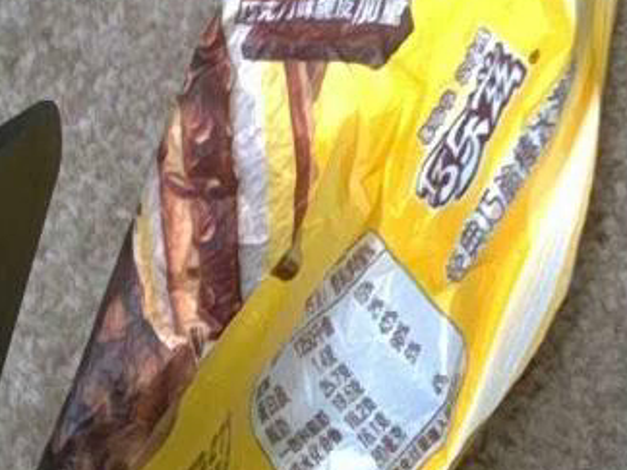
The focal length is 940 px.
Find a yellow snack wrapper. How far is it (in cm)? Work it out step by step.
Position in the image: (345, 262)
Edges: (145, 192), (520, 373)
Size in pixels = √((520 - 145)² + (373 - 192)²) = 416 px
True size ≈ 6.8 cm
Depth = focal length · true size / size in pixels = 940 · 6.8 / 416 = 15.4 cm
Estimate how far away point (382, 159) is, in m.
0.160
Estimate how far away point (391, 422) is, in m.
0.154
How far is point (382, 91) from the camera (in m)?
0.161
